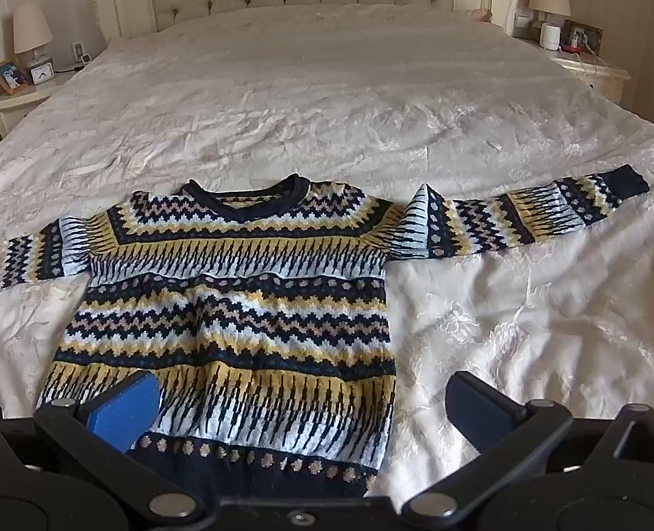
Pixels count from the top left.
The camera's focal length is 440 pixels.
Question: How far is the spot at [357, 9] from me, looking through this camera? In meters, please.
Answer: 1.479 m

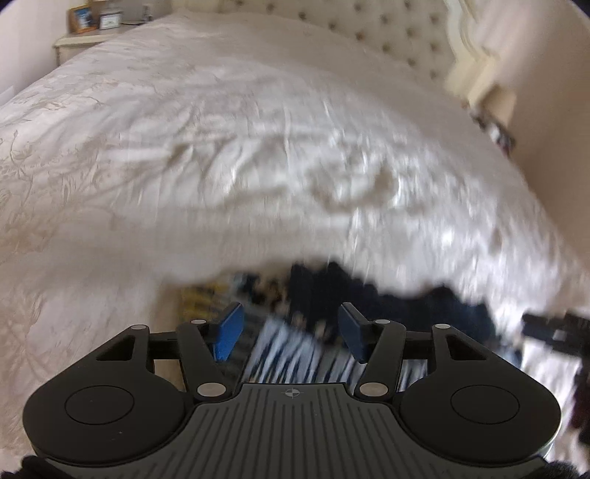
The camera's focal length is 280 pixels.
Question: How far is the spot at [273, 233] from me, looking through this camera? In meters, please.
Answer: 0.279 m

